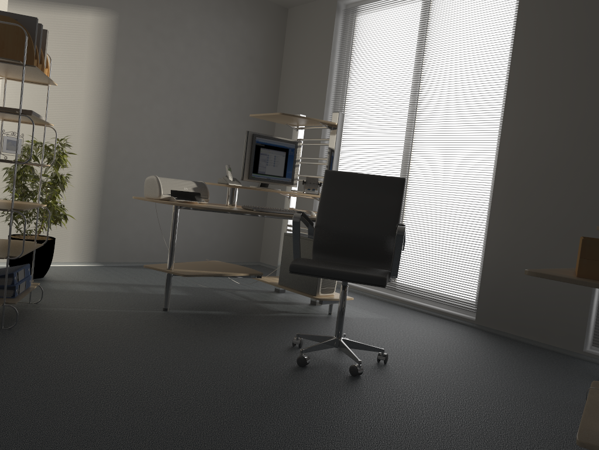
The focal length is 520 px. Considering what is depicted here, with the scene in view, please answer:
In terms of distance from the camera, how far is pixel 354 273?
2.51m

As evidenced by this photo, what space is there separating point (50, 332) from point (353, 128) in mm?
3616

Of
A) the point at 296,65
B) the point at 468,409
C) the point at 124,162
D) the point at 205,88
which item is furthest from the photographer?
the point at 296,65

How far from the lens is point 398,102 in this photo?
16.4 feet

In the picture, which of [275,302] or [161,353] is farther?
[275,302]

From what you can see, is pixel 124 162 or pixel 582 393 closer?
pixel 582 393

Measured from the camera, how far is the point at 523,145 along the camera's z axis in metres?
3.87

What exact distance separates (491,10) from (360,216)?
2.37 metres

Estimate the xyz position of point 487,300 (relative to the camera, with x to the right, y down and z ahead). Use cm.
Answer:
(146, 58, 403)

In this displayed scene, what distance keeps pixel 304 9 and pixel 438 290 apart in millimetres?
3450

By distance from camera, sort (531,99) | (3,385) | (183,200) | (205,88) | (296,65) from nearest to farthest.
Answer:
(3,385) < (183,200) < (531,99) < (205,88) < (296,65)

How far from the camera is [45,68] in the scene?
3.13 meters

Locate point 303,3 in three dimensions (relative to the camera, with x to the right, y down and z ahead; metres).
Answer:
(0.04, -2.46, 5.79)

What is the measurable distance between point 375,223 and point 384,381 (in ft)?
2.87

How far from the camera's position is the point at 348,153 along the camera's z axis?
214 inches

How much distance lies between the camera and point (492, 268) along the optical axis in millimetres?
4007

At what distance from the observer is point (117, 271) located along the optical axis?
15.4ft

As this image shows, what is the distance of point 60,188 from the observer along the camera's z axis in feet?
13.6

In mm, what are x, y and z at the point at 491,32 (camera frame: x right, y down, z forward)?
(1591, -1596, 4309)

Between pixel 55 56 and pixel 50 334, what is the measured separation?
275cm

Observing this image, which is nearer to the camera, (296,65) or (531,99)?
(531,99)

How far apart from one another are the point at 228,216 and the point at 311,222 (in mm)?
2970

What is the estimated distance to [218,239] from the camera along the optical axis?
574cm
